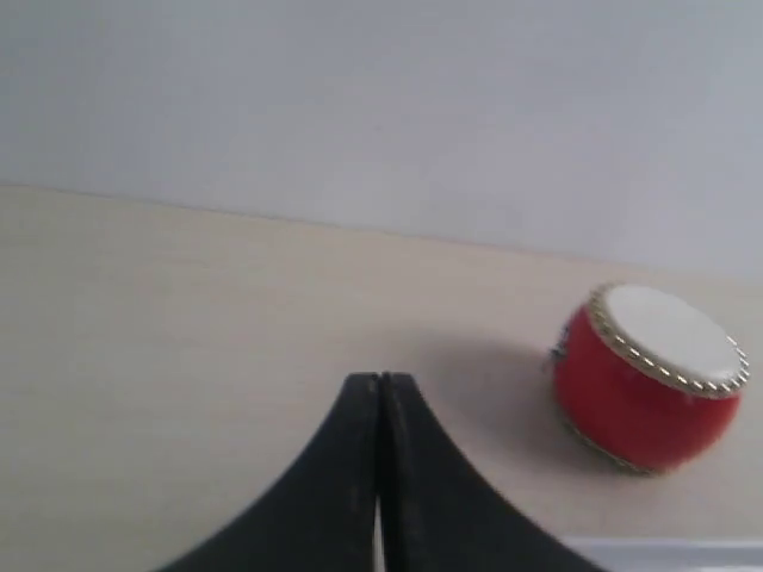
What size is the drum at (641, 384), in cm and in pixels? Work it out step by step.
Actual span ≈ 14.1 cm
Edge pixels: (598, 449), (692, 308)
Apparent span = √((692 − 598)² + (449 − 308)²) = 169 px
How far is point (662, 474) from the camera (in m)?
0.48
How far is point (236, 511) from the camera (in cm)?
37.0
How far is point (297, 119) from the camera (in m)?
0.60
